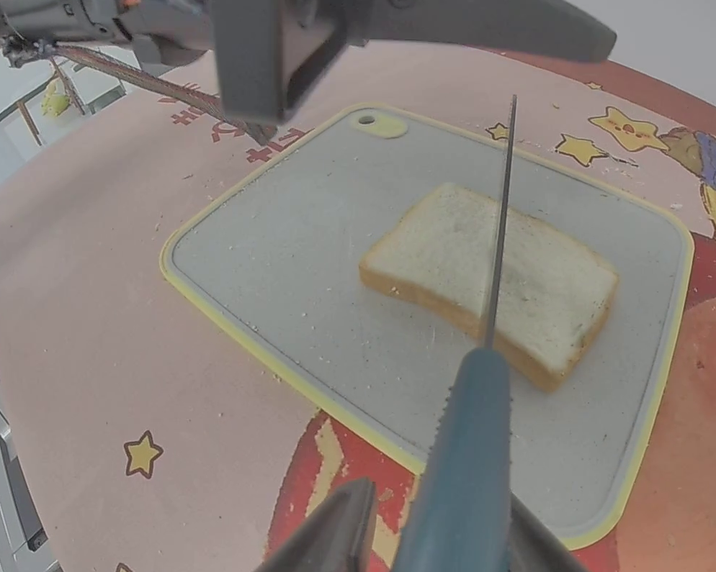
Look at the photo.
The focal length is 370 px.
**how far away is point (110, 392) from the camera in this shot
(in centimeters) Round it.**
Approx. 17 cm

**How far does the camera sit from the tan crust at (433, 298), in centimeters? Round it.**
Approx. 16 cm

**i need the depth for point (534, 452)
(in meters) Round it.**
Approx. 0.12 m

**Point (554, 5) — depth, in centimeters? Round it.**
Approx. 8 cm

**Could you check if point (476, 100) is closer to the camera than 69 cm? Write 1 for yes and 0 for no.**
1

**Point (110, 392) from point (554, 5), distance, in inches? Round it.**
Approx. 9 in

